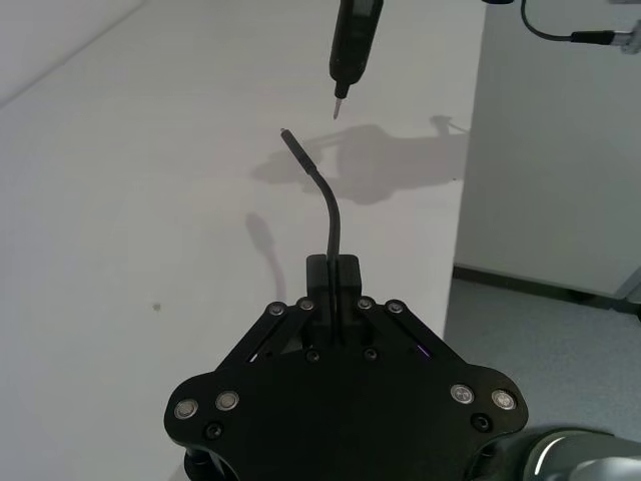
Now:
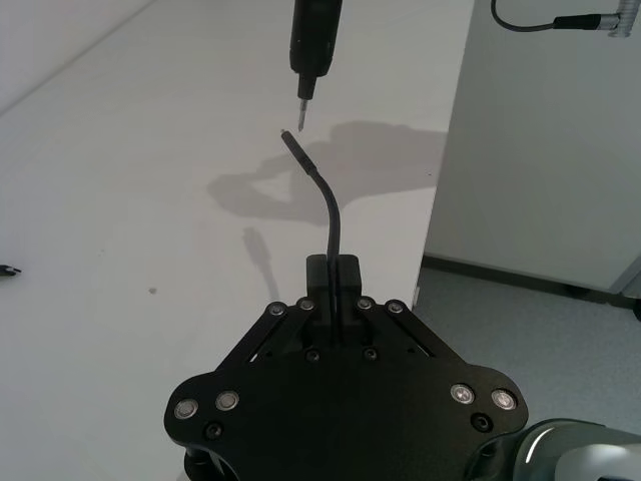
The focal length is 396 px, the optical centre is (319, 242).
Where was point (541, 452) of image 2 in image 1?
[551, 463]
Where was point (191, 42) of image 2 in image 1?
[196, 38]
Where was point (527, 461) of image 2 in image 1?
[536, 472]
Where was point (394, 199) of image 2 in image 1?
[419, 201]
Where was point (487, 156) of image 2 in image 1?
[493, 160]
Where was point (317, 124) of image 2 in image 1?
[333, 122]
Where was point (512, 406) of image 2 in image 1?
on the gripper
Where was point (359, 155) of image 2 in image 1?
[379, 155]
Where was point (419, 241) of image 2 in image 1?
[449, 245]
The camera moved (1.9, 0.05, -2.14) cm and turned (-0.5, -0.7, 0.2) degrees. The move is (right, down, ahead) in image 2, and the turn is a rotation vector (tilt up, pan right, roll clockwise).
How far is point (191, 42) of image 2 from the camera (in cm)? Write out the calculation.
Same point in image 1: (196, 38)
Lens distortion: small
Corrected for the turn = (196, 38) rotated by (0.5, 0.7, -0.2) degrees = (200, 35)
Shift in x = 200 − 191 = 9 px, too small to triangulate
Depth by eye ≈ 55.8 cm
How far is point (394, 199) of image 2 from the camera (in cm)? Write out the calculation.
Same point in image 1: (419, 201)
Lens distortion: small
Corrected for the turn = (419, 201) rotated by (0.5, 0.7, -0.2) degrees = (424, 197)
Shift in x = 424 − 394 = 30 px
Pixels from centre = 424 − 319 = 105 px
Depth = (focal length × move right − pixels from centre × move ahead) / shift = (396 × 1.9 − 105 × (-2.14)) / 30 = (752.4 − (-224.7)) / 30 = 977.1 / 30 = 32.6 cm
